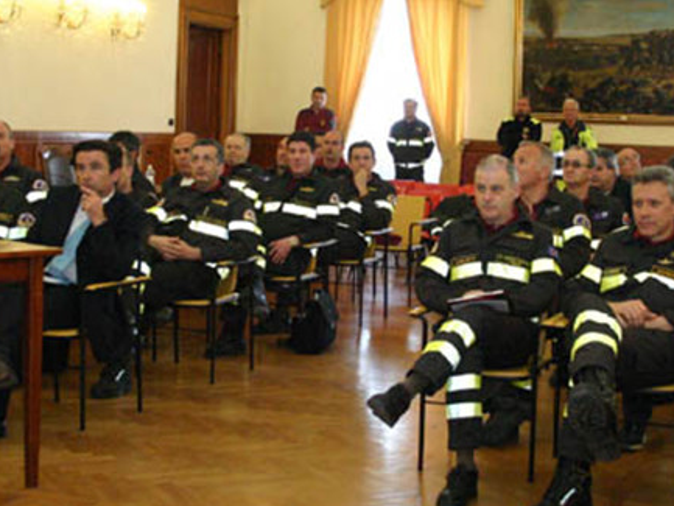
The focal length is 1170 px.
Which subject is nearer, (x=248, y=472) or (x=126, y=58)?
(x=248, y=472)

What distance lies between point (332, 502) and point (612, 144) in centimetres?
1090

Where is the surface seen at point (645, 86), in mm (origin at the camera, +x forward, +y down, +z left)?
(14313, -2062, -3818)

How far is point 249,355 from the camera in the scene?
269 inches

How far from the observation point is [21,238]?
18.2 ft

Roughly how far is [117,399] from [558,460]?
2.43 meters

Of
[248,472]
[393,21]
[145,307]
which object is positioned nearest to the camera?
[248,472]

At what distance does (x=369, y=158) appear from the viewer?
28.3ft

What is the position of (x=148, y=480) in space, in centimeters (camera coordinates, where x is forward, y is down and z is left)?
(469, 90, 75)

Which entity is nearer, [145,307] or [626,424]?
[626,424]

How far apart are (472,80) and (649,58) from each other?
2276 mm

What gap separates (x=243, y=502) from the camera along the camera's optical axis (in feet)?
14.6

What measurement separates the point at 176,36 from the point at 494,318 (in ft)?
32.3

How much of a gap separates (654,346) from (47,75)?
27.6 feet

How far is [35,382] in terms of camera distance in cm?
456

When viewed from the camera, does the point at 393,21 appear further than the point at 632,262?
Yes

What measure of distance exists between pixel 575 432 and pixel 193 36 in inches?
441

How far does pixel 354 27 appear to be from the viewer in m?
15.4

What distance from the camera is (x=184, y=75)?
45.9 ft

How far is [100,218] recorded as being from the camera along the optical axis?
18.0 feet

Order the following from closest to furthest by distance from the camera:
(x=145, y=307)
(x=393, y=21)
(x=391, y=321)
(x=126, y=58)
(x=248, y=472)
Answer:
1. (x=248, y=472)
2. (x=145, y=307)
3. (x=391, y=321)
4. (x=126, y=58)
5. (x=393, y=21)

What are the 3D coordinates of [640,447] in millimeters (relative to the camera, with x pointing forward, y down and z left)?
(5379, 897, -1400)

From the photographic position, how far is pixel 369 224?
8.30 m
